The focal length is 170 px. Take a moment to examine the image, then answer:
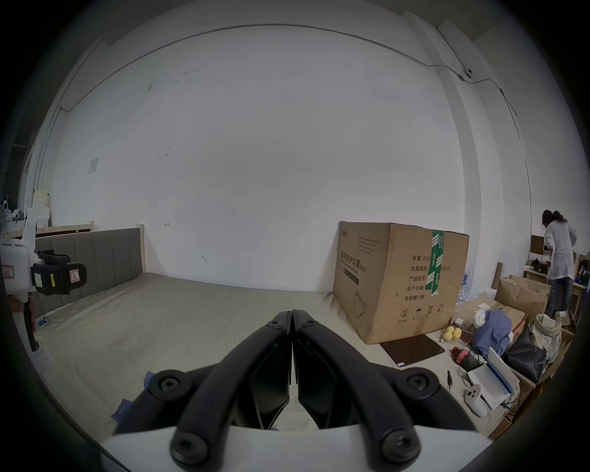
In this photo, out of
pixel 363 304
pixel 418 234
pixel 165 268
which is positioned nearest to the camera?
pixel 418 234

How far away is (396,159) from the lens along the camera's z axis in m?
1.120

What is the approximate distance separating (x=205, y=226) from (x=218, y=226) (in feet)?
0.314

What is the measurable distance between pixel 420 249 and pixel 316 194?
741 mm

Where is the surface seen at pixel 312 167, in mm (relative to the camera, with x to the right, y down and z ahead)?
(120, -461, 1112)

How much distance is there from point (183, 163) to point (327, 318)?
55.49 inches

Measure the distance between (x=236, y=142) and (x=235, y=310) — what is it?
3.529 feet

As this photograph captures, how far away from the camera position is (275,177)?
111.0 centimetres

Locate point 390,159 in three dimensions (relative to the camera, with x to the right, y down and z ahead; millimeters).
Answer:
(720, -581, 1119)

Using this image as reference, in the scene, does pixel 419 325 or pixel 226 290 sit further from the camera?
pixel 226 290

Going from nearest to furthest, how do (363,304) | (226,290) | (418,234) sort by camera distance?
(418,234)
(363,304)
(226,290)

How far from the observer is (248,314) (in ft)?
2.584

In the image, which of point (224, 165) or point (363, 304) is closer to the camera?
point (363, 304)

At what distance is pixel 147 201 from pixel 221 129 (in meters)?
0.827

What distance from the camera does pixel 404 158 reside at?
1.121 meters

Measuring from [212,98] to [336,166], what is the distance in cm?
115.4

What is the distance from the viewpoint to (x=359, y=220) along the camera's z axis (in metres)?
1.162

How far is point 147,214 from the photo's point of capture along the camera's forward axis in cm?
107.3

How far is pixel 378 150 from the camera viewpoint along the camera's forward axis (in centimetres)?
111.1

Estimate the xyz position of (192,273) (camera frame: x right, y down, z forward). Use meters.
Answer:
(-0.760, 0.277, 1.133)

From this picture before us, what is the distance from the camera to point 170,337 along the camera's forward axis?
48.3cm

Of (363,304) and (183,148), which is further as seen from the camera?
(183,148)

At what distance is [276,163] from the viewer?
1.100 meters
